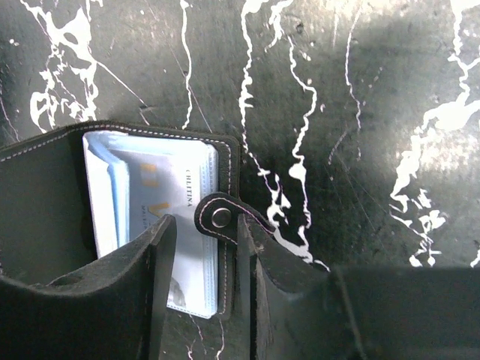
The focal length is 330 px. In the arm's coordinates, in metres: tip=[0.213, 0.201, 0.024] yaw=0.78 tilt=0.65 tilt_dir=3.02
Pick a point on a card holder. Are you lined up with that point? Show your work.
Card holder: pixel (23, 180)
Going straight down, the gripper lands at: (204, 221)
Gap right in the image ~ -0.072 m
Gap up in the image ~ 0.021 m
Image right, in the arm's axes = (cos(yaw), sin(yaw)) = (cos(0.78), sin(0.78)) = (0.711, 0.703)
Image up, in the arm's axes = (-sin(yaw), cos(yaw)) = (-0.703, 0.711)
Move = gap right * image right + gap up * image up = -0.072 * (0.711, 0.703) + 0.021 * (-0.703, 0.711) = (-0.066, -0.036) m
Goal = tip + move = (0.213, 0.201) + (-0.066, -0.036) = (0.147, 0.165) m
Length of the move = sqrt((-0.066)**2 + (-0.036)**2) = 0.075 m
Lined up (within 0.02 m)? 0.075 >= 0.02, so no
